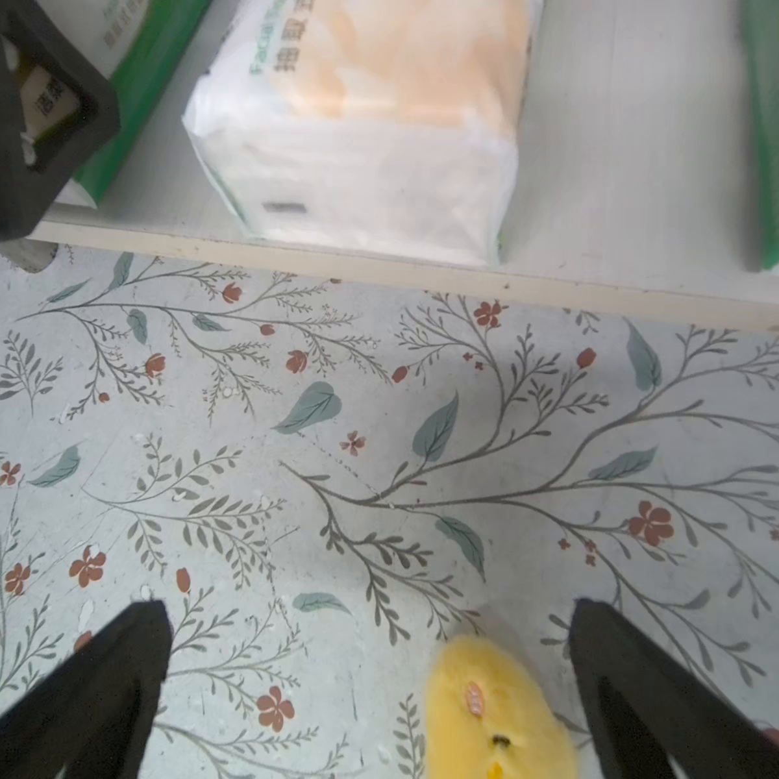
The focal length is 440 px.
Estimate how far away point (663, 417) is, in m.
0.19
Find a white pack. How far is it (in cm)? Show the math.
Position in the image: (354, 111)
Edge pixels: (191, 97), (516, 133)
Size in pixels = √((516 − 191)² + (133 − 97)²) = 327 px
Physical size ≈ 8.4 cm
Depth = focal length × physical size / size in pixels = 440 × 8.4 / 327 = 11.3 cm
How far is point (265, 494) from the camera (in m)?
0.20
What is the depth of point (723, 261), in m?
0.14
